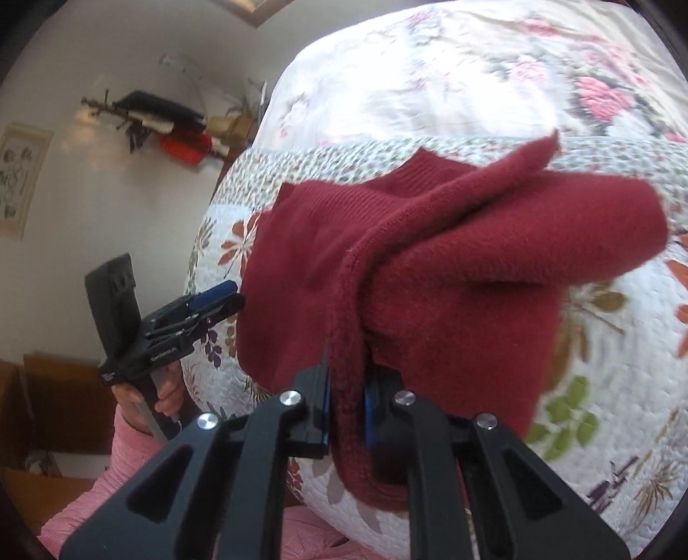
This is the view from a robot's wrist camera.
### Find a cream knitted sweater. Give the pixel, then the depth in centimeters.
I don't see the cream knitted sweater anywhere in the frame.

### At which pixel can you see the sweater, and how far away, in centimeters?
(431, 267), 11.9 cm

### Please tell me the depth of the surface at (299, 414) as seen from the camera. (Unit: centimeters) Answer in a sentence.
It's about 7.6 cm away.

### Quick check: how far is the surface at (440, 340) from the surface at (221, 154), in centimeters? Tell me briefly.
Somewhere around 257.1 cm.

